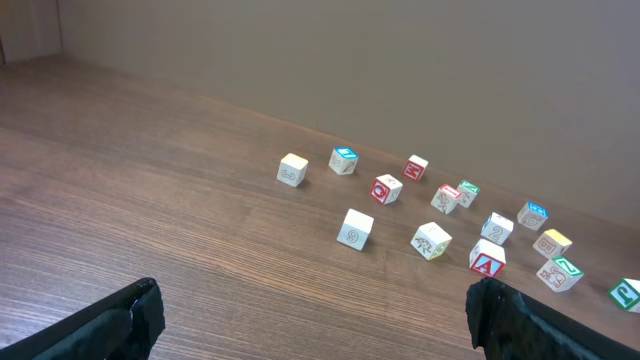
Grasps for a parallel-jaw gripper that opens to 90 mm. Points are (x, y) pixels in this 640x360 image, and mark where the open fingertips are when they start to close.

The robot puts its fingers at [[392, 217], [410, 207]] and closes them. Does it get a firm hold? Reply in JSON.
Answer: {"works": false, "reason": "misses"}

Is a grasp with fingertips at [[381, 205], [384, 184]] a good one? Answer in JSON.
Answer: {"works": true}

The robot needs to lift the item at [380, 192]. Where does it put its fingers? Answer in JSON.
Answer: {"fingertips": [[360, 179], [410, 206]]}

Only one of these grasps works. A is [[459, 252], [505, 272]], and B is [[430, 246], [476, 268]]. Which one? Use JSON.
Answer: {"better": "A", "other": "finger_hits_object"}

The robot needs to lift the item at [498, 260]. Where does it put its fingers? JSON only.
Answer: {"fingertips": [[461, 253], [504, 272]]}

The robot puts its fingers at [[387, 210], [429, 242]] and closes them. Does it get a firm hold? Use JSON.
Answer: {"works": false, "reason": "finger_hits_object"}

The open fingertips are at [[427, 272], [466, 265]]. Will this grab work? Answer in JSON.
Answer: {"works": false, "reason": "misses"}

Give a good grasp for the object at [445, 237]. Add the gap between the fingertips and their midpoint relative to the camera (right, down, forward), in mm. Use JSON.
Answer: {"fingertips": [[405, 229], [449, 266]], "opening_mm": 68, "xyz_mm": [128, 80, 393]}

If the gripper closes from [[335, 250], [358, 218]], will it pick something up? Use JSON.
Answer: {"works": true}

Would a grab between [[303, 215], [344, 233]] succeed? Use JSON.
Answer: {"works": false, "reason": "finger_hits_object"}

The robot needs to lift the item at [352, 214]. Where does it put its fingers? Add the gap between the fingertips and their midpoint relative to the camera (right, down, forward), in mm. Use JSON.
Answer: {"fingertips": [[332, 226], [373, 244]], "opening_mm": 51, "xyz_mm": [36, 62, 372]}

